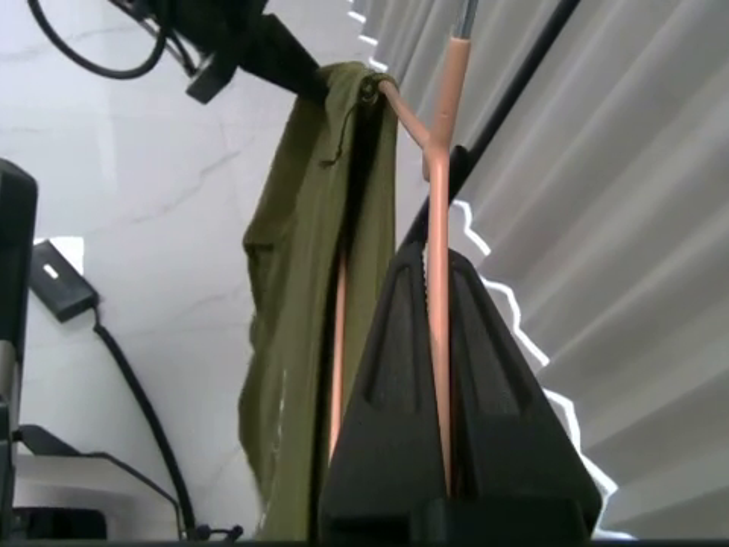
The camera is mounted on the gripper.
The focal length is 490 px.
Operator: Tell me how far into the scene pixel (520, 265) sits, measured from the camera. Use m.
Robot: ~1.56m.
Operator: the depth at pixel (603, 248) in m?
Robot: ~1.27m.
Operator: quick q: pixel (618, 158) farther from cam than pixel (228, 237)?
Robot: No.
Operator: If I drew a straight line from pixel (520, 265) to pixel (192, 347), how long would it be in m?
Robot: ~1.00m.
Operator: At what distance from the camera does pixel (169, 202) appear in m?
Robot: ~1.48m.
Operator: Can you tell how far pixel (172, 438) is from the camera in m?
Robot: ~1.09m.
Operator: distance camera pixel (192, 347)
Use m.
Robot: ~1.23m.
